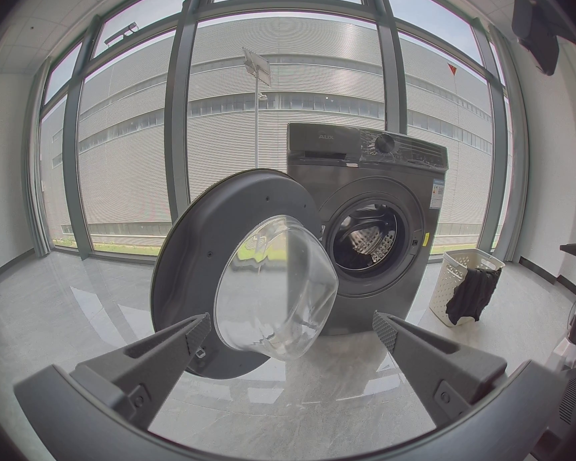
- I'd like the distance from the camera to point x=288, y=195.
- ~32.3 centimeters
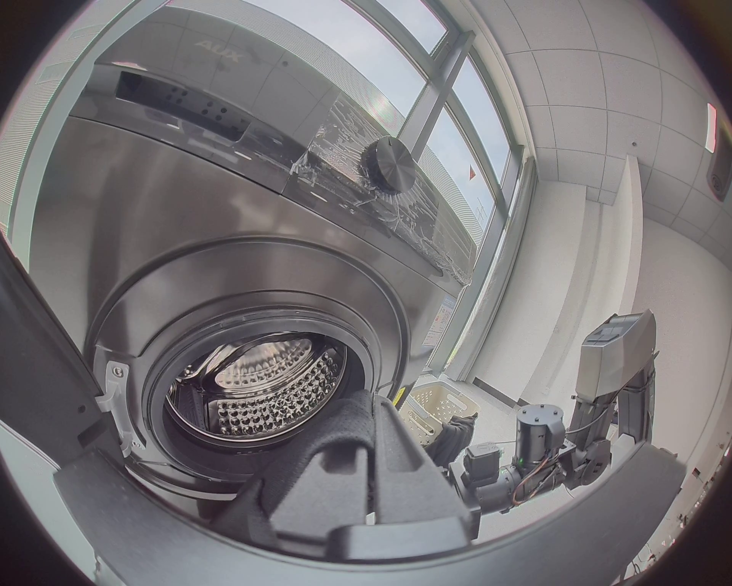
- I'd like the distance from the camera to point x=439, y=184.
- ~114.9 centimeters
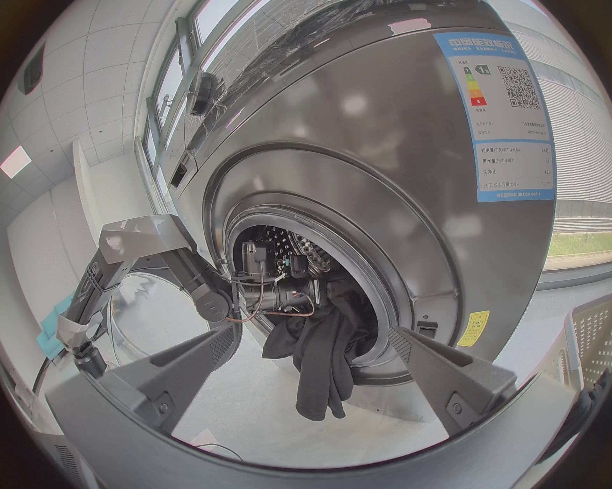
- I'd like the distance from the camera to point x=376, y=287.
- ~15.2 centimeters
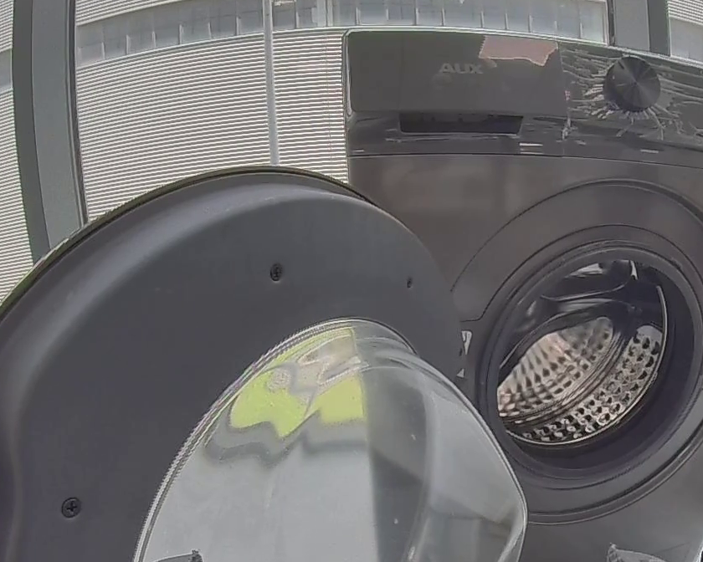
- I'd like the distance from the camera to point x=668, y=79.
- ~38.2 centimeters
